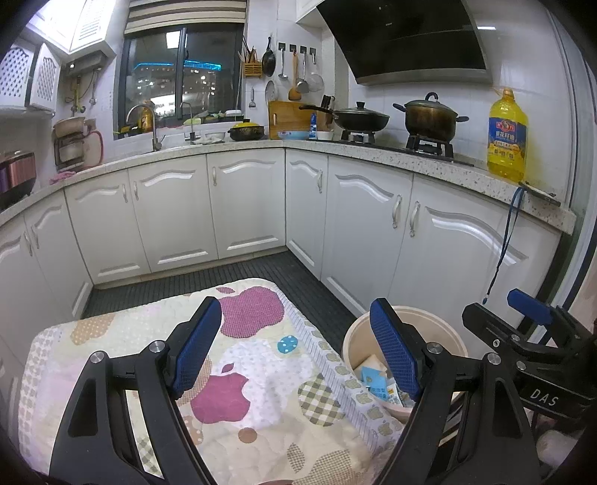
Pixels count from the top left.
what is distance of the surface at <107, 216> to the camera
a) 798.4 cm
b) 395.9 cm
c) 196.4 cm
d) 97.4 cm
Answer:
d
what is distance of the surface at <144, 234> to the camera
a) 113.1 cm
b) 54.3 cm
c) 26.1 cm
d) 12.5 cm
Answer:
a
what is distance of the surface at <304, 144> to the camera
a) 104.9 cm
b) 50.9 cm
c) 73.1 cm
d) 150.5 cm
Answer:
a
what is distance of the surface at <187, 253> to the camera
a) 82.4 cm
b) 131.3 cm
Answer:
b
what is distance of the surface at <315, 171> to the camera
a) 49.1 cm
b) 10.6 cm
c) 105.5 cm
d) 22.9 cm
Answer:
c
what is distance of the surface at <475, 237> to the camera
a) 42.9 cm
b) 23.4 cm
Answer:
a
